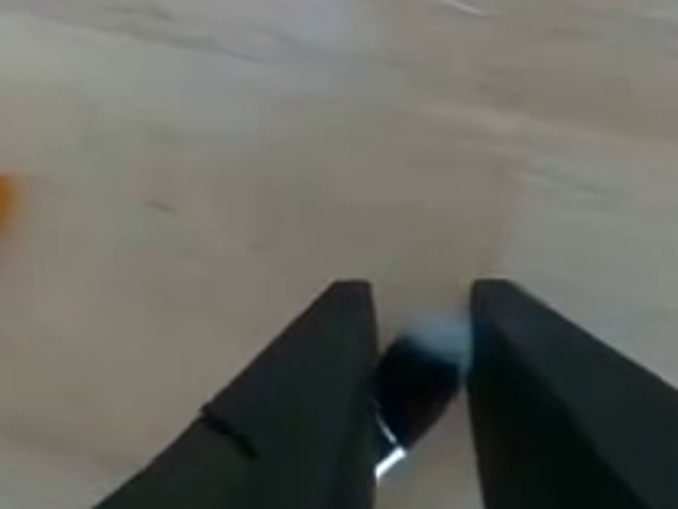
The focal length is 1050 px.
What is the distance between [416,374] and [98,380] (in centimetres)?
3.5

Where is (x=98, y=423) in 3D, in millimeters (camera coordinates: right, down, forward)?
(-27, 18, 119)

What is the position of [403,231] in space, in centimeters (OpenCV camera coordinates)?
(0.7, -0.2, 10.9)

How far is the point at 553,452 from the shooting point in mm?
82

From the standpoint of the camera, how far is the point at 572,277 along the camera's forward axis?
0.108 m

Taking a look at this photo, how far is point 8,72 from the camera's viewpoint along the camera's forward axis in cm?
11.0

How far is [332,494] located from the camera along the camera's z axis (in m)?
0.065

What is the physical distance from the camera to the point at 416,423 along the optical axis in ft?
0.372

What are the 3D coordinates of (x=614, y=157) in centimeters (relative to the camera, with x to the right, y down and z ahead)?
(2.8, -1.0, 10.5)

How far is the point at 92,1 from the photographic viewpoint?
0.107 m

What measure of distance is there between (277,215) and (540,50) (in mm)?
32

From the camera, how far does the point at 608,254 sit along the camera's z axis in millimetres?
107

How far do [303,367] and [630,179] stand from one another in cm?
4.2

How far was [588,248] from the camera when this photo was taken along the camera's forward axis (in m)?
0.107

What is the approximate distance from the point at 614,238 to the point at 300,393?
0.142 feet

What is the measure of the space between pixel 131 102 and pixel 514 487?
0.054m

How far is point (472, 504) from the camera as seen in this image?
0.379 feet

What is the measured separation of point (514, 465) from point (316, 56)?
0.143ft
